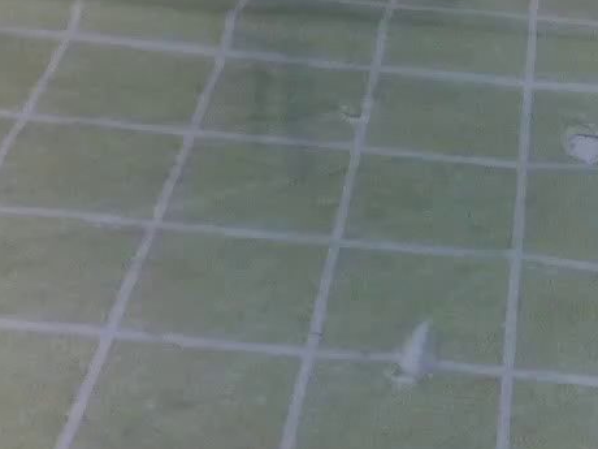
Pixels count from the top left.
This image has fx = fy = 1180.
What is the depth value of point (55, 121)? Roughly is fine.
378 millimeters
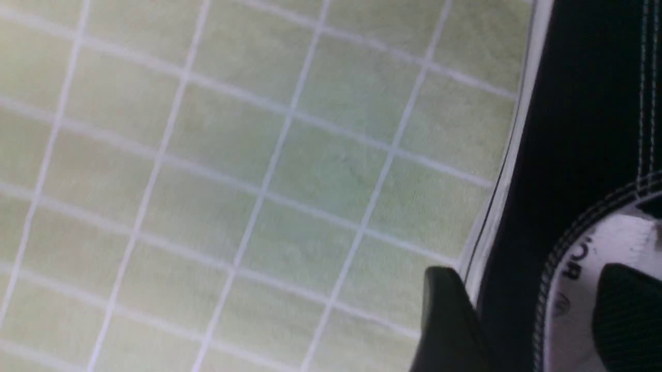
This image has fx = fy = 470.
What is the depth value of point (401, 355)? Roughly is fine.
224 millimeters
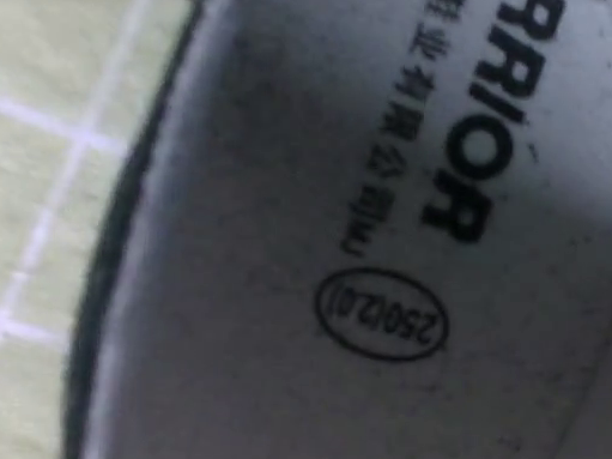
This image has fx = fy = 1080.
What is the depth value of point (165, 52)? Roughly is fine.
250 millimeters
